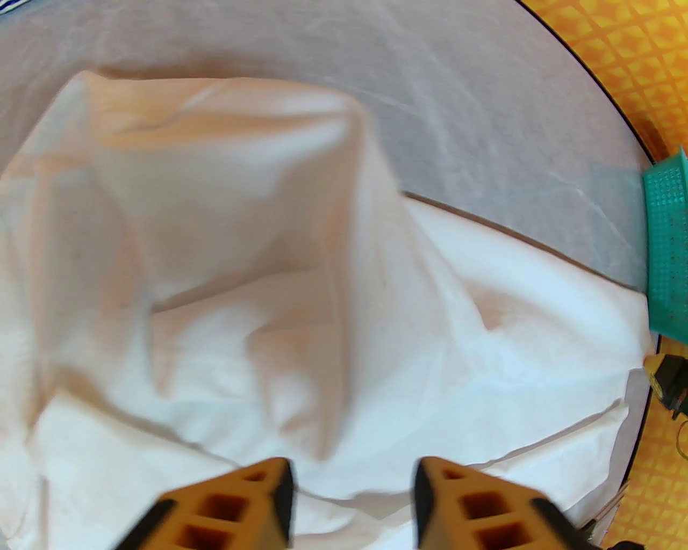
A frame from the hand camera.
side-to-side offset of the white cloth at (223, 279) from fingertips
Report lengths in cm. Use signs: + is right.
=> -4.7
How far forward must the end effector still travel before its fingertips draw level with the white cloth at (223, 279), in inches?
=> 3.3
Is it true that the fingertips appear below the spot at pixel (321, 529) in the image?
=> no
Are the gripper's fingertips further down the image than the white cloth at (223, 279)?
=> yes
